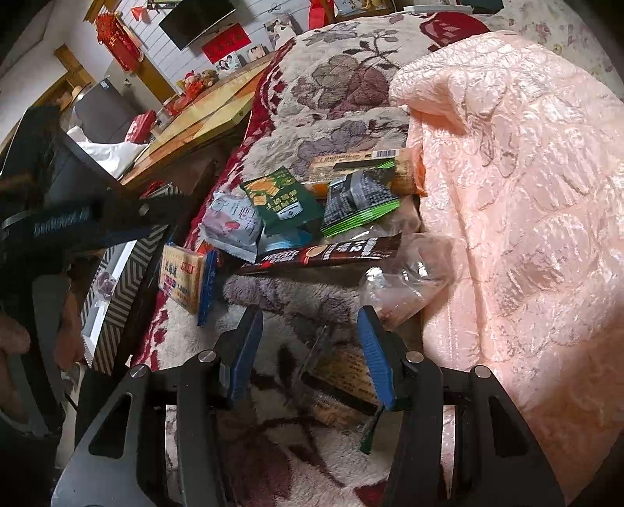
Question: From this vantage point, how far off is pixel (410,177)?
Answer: Close to 17.9cm.

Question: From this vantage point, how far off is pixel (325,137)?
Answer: Close to 29.7cm.

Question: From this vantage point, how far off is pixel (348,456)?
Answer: Close to 11.7cm.

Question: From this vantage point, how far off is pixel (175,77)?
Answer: Close to 172.4cm.

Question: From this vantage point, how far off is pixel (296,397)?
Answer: Close to 14.9cm.

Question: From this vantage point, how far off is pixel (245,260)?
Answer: Close to 21.2cm.

